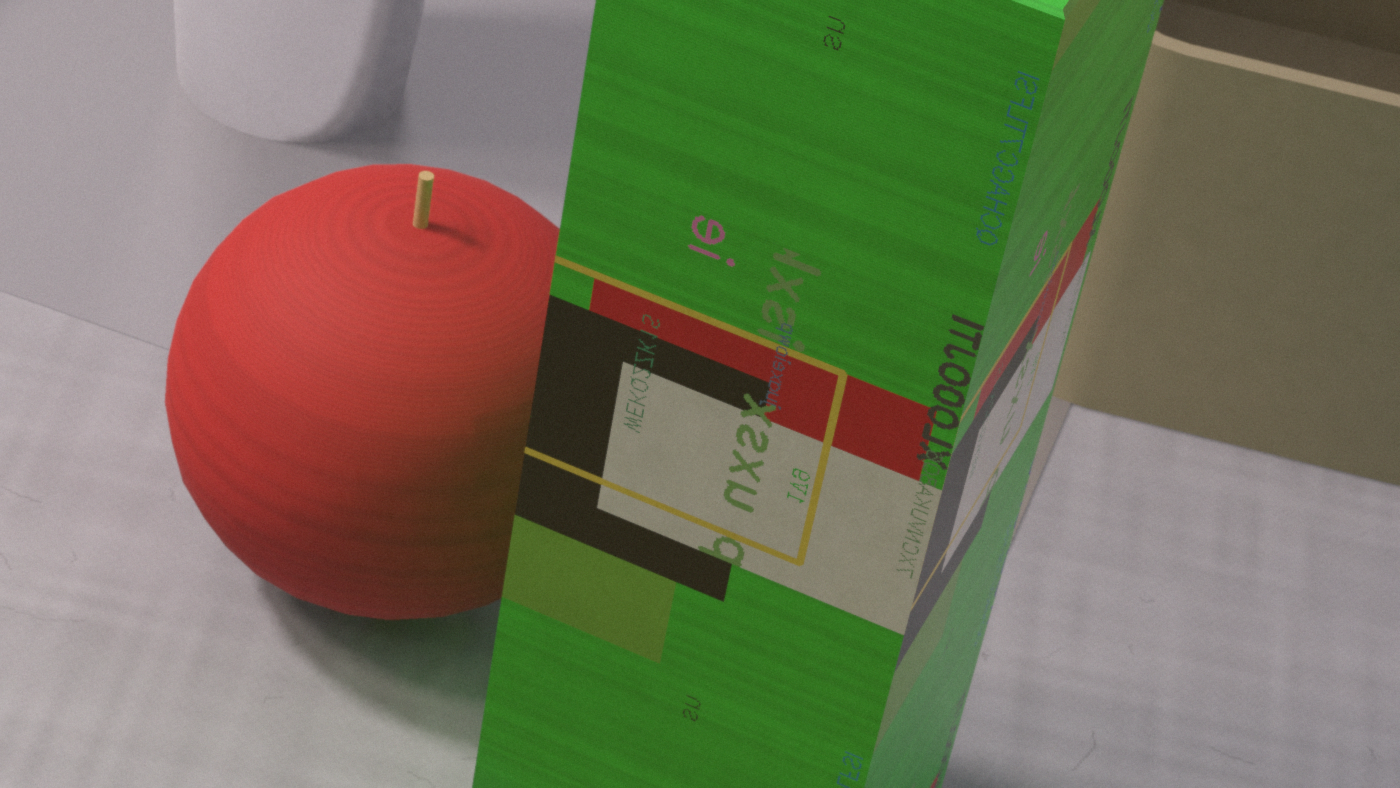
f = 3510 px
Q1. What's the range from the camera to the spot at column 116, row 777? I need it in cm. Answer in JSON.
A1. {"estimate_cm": 58.1}

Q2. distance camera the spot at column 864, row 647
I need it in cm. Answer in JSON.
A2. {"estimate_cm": 50.2}

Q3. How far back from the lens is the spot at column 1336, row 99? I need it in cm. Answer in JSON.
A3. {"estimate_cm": 63.8}

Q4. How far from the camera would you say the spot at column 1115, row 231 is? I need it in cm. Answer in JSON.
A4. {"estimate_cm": 66.6}

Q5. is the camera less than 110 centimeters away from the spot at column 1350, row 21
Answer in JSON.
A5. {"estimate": true}

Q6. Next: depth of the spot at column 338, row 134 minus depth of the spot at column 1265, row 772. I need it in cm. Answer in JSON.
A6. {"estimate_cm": 9.9}

